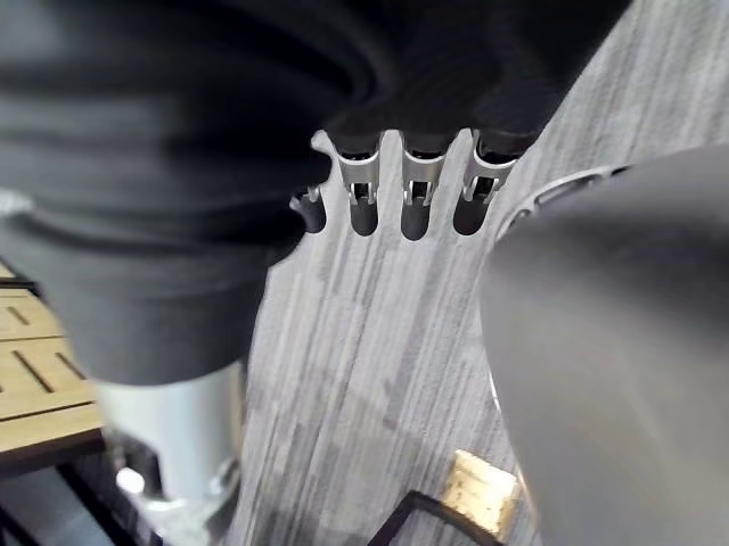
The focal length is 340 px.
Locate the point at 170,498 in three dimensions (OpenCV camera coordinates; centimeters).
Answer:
(-4.4, 5.0, 8.1)

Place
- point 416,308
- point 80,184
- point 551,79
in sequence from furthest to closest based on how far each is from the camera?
point 416,308
point 551,79
point 80,184

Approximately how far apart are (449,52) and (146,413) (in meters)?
0.092

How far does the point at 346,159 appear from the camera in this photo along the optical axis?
0.492 ft

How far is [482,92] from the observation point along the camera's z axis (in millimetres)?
76

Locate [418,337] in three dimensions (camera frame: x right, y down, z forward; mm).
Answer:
(128, 104, 701)

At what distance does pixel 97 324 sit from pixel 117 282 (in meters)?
0.014

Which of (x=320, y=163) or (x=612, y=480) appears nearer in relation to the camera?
(x=320, y=163)

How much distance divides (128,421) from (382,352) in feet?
2.279

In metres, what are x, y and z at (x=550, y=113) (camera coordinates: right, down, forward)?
(0.051, -0.045, 0.089)

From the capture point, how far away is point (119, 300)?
0.060 meters

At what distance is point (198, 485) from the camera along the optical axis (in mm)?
82

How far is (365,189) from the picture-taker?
0.505 ft

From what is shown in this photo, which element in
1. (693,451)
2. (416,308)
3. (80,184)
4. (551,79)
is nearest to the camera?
(80,184)

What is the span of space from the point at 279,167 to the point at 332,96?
0.016 m

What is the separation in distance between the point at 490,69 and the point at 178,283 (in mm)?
72

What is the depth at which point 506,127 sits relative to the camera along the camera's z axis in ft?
0.303

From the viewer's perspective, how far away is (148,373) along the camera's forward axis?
6.8cm

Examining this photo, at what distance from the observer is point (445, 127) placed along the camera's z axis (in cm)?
9.3

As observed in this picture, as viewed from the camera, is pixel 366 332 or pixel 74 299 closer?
pixel 74 299

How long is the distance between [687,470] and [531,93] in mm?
187

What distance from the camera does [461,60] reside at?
66 millimetres

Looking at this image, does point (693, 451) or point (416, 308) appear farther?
point (416, 308)
